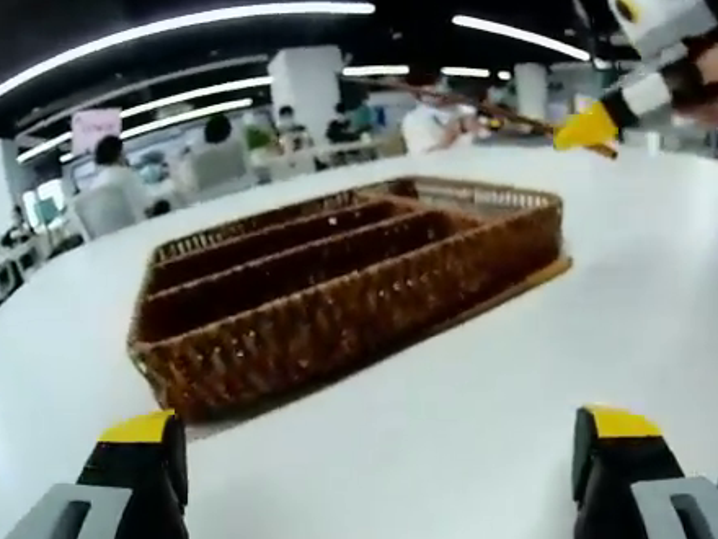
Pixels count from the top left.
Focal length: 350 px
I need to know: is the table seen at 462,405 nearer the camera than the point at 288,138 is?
Yes.
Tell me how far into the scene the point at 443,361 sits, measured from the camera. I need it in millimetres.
182 mm.
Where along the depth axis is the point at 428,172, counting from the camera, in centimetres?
Somewhere near 81.8 cm.
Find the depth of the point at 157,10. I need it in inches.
Estimated at 79.0 in.
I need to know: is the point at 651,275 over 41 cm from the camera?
No.
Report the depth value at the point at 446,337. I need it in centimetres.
20.3 cm.
